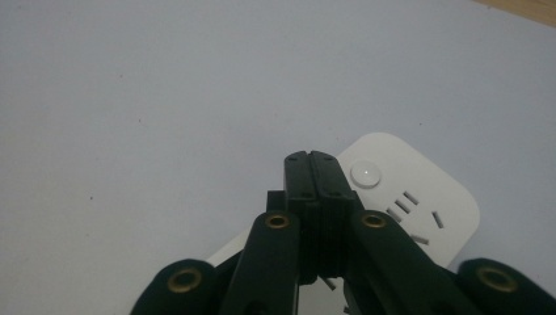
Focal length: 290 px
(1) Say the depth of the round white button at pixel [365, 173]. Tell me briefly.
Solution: 13.6 cm from the camera.
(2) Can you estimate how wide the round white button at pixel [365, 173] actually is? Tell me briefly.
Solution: I'd estimate 1.4 cm.
